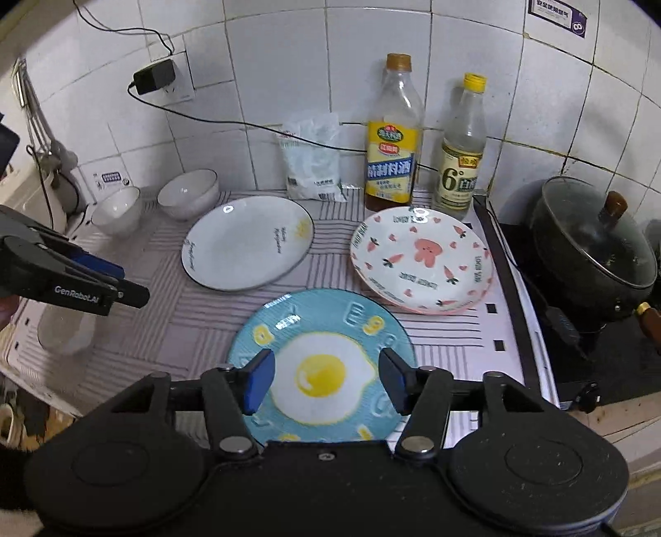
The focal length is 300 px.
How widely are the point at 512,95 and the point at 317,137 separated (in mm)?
332

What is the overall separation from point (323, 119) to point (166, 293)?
0.35m

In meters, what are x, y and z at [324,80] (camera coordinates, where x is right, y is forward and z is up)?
(-0.002, 0.393, 0.314)

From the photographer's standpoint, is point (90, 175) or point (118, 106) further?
point (90, 175)

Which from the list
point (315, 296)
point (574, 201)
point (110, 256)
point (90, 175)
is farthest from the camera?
point (90, 175)

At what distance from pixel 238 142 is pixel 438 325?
0.44 meters

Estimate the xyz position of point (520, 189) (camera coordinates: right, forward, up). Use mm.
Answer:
(378, 489, 188)

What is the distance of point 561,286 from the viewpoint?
1.165 ft

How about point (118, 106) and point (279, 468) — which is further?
point (118, 106)

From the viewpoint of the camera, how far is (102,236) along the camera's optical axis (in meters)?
0.52

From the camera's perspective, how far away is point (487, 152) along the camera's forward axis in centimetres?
44.8

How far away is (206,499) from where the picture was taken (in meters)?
0.04

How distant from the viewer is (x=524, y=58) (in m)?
0.29

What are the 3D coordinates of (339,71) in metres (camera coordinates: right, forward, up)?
(0.020, 0.378, 0.322)

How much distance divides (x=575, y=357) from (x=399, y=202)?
37.8 centimetres

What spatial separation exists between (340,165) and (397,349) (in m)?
0.32

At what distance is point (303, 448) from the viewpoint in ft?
0.19

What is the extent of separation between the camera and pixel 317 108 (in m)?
0.43

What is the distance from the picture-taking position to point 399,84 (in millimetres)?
337

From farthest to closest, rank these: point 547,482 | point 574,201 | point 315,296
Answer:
point 574,201, point 315,296, point 547,482

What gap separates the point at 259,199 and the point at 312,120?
0.15 meters

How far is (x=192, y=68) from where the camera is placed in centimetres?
37.1

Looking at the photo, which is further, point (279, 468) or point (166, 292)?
point (166, 292)
